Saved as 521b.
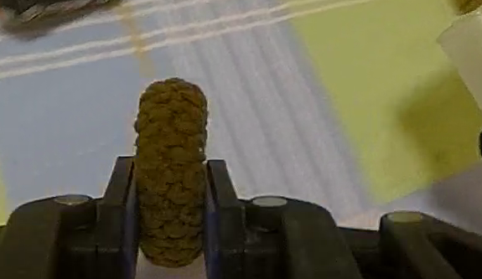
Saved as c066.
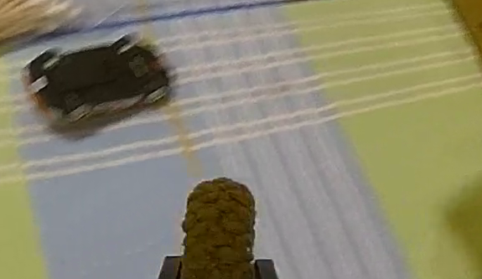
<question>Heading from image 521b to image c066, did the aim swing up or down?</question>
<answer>up</answer>
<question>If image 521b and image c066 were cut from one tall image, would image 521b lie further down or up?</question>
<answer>down</answer>
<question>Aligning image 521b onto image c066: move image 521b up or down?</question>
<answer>down</answer>
